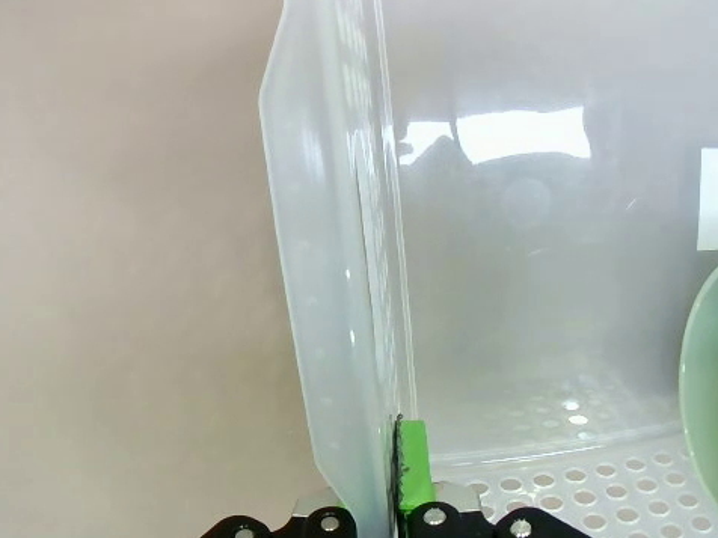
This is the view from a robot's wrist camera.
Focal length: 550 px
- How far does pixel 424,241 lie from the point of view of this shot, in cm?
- 19.1 centimeters
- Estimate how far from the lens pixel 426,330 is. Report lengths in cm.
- 20.1 centimeters
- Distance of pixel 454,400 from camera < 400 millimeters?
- yes
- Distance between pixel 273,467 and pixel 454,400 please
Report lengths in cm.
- 8.1 centimeters
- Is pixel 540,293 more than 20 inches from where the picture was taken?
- no
